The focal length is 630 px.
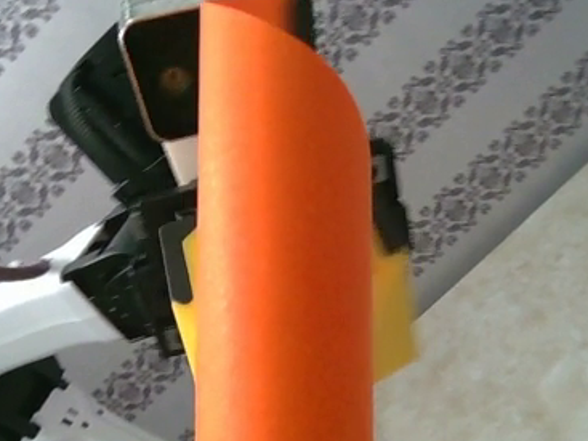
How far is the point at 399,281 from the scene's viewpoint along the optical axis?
21.2 centimetres

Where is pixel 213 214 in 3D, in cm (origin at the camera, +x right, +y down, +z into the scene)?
(-0.9, -0.1, 6.9)

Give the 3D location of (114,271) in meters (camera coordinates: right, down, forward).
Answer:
(-0.092, 0.027, 0.321)

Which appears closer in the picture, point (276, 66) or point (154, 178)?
point (276, 66)

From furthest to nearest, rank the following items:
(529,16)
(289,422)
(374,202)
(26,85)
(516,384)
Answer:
(529,16)
(26,85)
(516,384)
(374,202)
(289,422)

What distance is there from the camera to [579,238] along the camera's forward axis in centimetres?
71.3

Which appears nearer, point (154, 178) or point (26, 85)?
point (154, 178)

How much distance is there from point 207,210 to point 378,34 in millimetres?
734

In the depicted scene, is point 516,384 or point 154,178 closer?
point 154,178

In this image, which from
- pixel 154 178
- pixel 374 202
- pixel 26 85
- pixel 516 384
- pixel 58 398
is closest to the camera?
pixel 374 202

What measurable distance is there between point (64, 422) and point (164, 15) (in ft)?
1.357

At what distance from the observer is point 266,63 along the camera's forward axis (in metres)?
0.070

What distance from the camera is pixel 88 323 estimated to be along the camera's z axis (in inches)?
14.40

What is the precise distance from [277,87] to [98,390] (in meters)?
0.811

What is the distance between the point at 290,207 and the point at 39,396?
0.493m

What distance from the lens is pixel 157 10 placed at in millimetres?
174

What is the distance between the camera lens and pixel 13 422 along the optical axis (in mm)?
475

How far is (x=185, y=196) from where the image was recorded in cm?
21.1

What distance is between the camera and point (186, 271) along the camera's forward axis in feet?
0.587

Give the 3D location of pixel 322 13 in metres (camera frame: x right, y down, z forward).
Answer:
(0.033, -0.238, 0.749)

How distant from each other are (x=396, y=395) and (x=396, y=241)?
1.852 feet

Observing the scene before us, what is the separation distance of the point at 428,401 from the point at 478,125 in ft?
1.131

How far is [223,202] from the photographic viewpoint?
0.224ft
